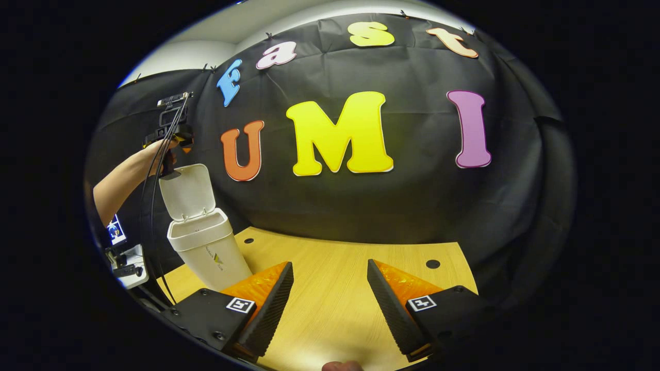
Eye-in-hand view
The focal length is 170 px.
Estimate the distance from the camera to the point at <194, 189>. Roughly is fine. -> ~0.42 meters
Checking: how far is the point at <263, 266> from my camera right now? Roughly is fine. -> ~0.55 meters
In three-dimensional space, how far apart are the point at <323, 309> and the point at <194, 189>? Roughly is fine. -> ~0.59 meters
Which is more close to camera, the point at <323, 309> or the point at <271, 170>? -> The point at <323, 309>
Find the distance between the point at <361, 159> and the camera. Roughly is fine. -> ~0.50 meters
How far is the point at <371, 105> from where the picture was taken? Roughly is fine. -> ~0.43 meters
